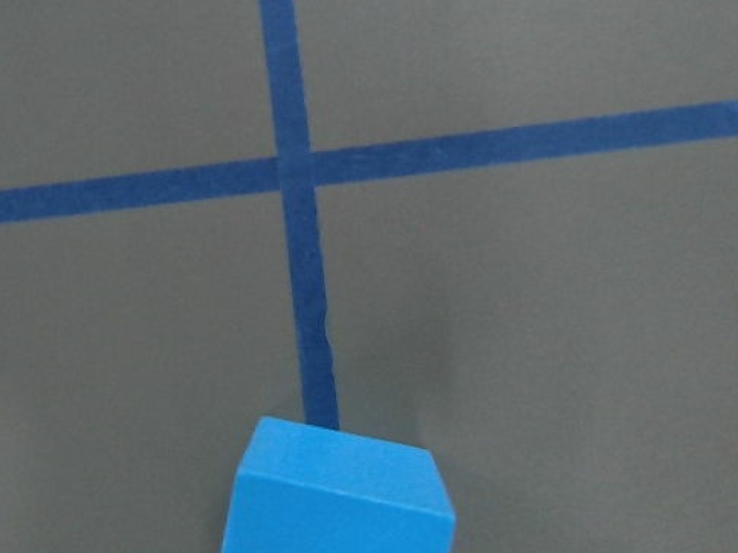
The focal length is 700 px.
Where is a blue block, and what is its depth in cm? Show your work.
Position in the image: (335, 510)
Edge pixels: (231, 501), (450, 543)
Size in pixels = √((450 − 231)² + (543 − 501)²) = 223 px
Real size ≈ 4.9 cm
Depth = focal length × real size / size in pixels = 700 × 4.9 / 223 = 15.4 cm
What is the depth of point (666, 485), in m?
0.20
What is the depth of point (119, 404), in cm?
20.9
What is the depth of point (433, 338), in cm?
20.2
